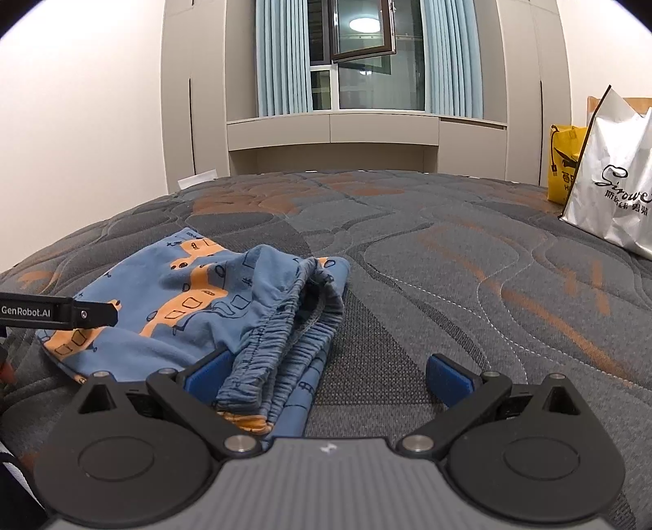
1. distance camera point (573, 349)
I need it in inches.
6.5 inches
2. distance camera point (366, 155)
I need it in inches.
73.6 inches
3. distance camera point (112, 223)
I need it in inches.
25.2 inches
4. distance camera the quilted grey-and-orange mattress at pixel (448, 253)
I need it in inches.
13.3 inches
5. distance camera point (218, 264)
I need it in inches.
8.3 inches
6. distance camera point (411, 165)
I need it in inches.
73.7 inches
